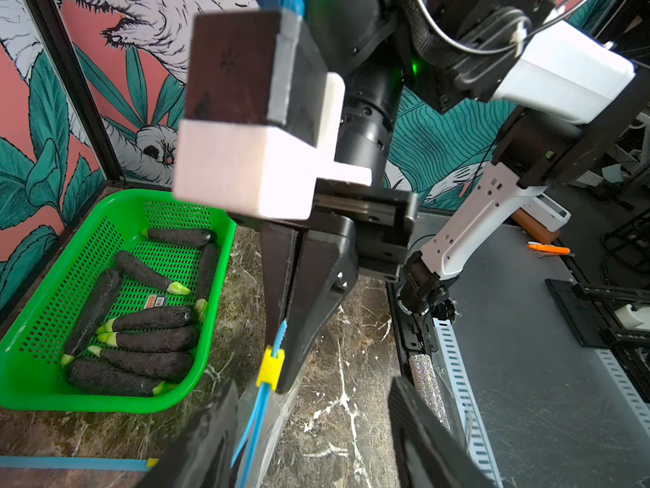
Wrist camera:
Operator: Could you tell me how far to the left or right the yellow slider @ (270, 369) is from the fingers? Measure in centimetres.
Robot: 1.9 left
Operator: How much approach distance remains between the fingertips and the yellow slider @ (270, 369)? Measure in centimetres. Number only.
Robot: 2.2
